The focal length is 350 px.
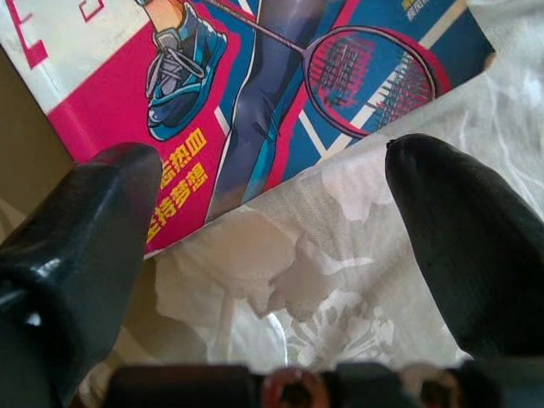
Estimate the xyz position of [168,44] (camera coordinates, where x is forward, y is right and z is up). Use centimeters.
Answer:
(10.5, -3.2, 4.9)

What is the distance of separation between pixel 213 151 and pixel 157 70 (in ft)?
0.10

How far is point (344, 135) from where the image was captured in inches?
5.08

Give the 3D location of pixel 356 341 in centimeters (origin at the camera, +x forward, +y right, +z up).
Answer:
(14.2, 3.4, -5.6)

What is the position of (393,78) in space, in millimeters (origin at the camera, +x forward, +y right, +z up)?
(133, 47, 49)

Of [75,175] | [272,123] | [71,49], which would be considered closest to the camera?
[75,175]

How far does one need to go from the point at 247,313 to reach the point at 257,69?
0.09m

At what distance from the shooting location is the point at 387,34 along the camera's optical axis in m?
0.13

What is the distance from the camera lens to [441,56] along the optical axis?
0.451ft

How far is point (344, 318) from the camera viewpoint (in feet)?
0.46

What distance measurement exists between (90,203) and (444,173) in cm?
7.0

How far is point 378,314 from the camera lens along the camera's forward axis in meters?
0.14

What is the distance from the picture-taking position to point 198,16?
0.11 meters

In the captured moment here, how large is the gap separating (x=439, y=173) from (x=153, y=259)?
3.69 inches

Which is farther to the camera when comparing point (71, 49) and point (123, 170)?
point (71, 49)

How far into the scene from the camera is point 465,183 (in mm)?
67

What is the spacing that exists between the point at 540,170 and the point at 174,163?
6.90 inches

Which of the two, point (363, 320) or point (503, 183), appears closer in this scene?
point (503, 183)

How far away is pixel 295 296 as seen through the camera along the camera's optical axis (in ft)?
0.43

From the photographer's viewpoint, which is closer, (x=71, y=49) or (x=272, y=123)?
(x=71, y=49)

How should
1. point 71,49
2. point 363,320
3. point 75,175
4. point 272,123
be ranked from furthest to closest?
point 363,320 > point 272,123 > point 71,49 > point 75,175

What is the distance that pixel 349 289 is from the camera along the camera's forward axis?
13.8 cm

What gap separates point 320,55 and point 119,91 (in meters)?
0.07
